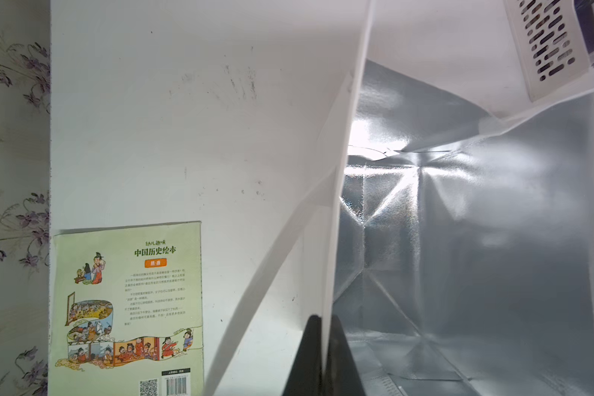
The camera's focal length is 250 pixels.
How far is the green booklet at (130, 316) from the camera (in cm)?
32.5
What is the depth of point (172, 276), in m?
0.351
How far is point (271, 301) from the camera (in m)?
0.357
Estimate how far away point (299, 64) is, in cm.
40.5
